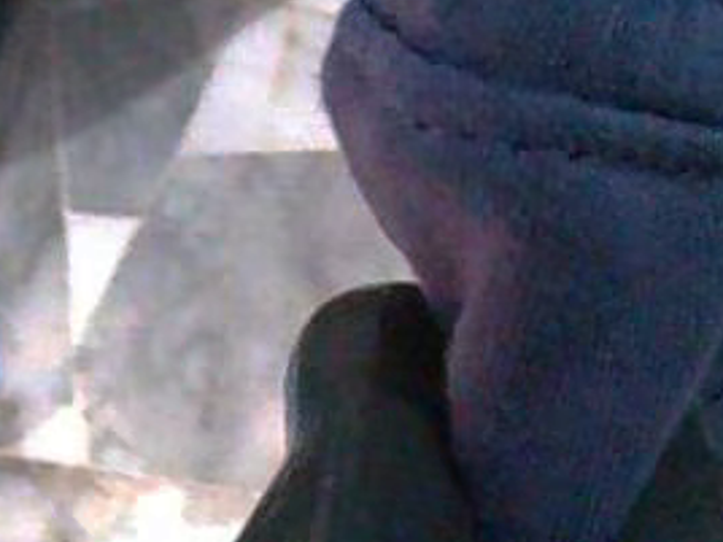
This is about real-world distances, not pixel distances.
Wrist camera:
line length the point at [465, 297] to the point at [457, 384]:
0.6 cm
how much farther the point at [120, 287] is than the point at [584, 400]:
97.9 cm
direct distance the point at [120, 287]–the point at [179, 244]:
8.0 cm
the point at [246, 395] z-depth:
95.7 cm
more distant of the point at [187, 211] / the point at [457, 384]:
the point at [187, 211]
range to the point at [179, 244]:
101.0 cm
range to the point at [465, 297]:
7.0 cm
